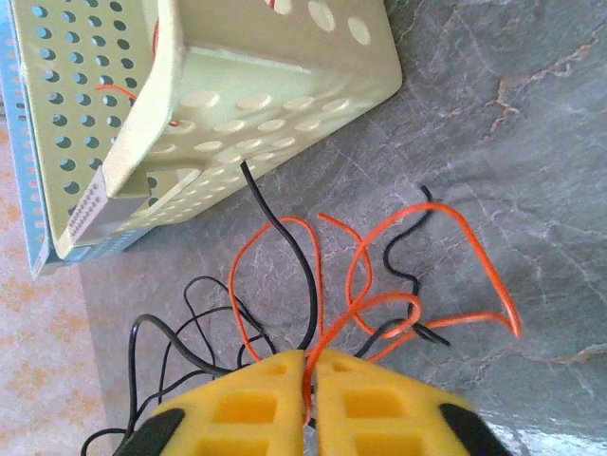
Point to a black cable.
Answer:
(295, 247)

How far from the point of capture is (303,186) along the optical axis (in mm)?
168

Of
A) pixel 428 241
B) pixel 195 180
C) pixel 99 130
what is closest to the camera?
pixel 428 241

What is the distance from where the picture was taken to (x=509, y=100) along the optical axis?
0.326 feet

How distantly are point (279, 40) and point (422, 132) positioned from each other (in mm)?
59

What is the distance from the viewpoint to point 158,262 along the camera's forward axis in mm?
328

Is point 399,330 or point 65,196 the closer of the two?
point 399,330

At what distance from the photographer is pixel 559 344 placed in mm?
97

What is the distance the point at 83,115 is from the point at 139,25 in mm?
86

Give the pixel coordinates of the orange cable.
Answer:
(476, 246)

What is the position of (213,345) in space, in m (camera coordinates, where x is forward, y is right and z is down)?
(0.260, -0.066, 0.085)

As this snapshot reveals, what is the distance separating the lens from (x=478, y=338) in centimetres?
11.4

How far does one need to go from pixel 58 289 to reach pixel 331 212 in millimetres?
684

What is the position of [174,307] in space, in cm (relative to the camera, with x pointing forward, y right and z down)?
(31.1, -11.2, 6.9)

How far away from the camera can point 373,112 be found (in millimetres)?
134

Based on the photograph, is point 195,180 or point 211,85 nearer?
point 211,85

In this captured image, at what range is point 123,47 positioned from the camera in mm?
269

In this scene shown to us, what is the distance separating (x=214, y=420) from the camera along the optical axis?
0.06m

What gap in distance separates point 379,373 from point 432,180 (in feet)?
0.22
